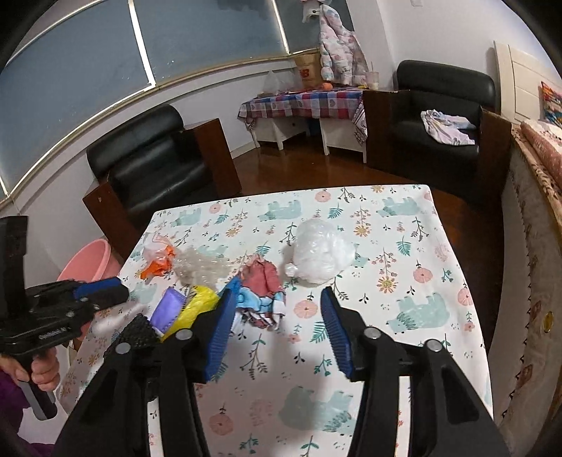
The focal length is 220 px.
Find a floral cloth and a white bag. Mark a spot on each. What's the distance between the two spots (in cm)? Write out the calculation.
Floral cloth: pixel (278, 396), depth ≈ 14.3 cm
White bag: pixel (322, 252), depth ≈ 19.9 cm
Offset across the image ≈ 12.3 cm
Depth offset = 19.9 - 14.3 = 5.6 cm
Straight-line distance = √(offset across the image² + depth offset²) = √(12.3² + 5.6²) = 13.5 cm
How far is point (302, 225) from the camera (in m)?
0.216
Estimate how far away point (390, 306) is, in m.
0.180
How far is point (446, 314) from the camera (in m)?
0.150
